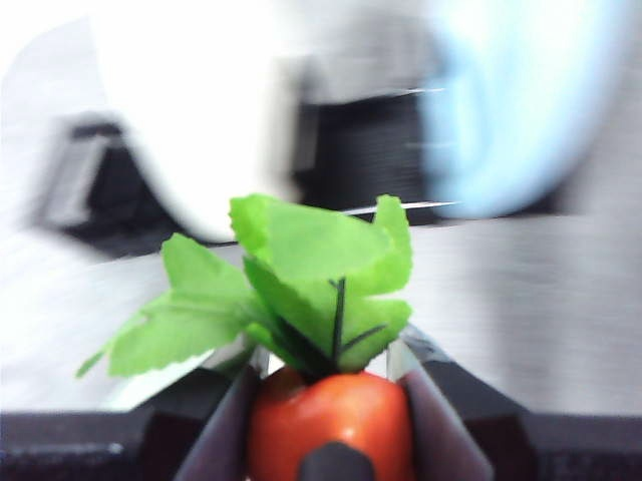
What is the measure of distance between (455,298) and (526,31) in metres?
0.158

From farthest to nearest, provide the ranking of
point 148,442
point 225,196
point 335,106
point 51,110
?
1. point 51,110
2. point 335,106
3. point 225,196
4. point 148,442

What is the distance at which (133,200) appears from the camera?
0.353 meters

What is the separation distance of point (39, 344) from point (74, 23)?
0.529m

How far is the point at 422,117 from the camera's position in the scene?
33.6 cm

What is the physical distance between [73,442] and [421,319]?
9.86 inches

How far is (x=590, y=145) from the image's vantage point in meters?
0.291

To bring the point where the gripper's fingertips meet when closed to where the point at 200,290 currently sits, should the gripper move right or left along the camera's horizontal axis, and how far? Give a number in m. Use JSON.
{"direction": "left", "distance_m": 0.032}

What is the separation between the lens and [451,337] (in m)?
0.273

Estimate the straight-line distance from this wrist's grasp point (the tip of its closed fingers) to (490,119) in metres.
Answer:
0.139

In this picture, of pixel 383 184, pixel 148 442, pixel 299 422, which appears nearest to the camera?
pixel 148 442

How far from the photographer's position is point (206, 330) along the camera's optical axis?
9.9 cm

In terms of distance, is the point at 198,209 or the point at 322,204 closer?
the point at 198,209

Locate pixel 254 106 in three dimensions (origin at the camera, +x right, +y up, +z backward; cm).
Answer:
(-4.3, 7.7, -26.3)

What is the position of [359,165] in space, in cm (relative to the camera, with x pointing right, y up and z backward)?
(2.3, 5.6, -34.7)

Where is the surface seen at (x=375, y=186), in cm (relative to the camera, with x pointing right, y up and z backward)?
(3.4, 3.8, -33.1)

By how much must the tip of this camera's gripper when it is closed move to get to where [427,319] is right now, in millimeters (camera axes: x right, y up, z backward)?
(62, -25, -151)

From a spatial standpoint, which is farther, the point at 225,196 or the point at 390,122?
the point at 390,122

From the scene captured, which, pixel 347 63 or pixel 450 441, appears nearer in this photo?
pixel 450 441

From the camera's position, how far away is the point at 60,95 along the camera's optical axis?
0.617m

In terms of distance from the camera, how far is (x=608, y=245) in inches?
10.25

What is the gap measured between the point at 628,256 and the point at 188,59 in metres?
0.254

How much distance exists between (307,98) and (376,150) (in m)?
0.070

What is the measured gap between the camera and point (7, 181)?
1.890 feet

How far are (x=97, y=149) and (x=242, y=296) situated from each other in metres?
0.388

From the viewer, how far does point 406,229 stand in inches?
4.19

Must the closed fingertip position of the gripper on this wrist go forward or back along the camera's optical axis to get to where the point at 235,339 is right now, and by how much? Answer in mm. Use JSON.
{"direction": "back", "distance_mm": 35}
